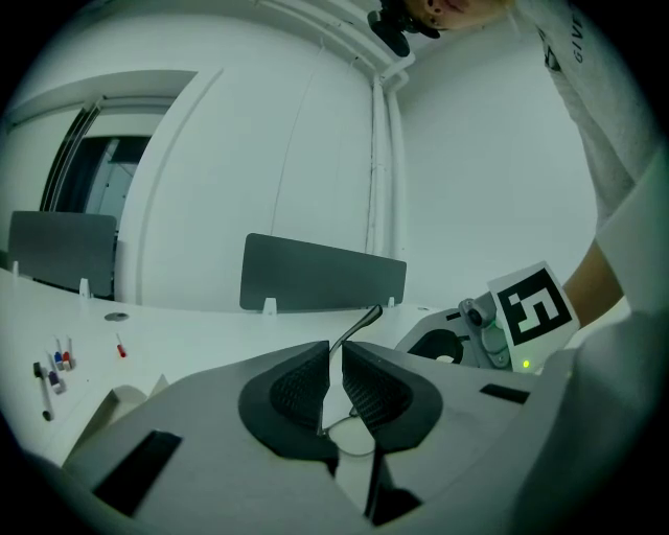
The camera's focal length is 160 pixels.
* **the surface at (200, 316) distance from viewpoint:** 36.6 cm.
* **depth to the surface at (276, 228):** 61.3 cm.
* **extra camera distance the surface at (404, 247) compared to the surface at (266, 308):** 47.4 cm.
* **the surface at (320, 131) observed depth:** 71.6 cm.
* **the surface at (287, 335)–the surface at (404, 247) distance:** 85.1 cm.
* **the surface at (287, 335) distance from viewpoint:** 36.3 cm.
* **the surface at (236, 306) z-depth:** 53.0 cm.
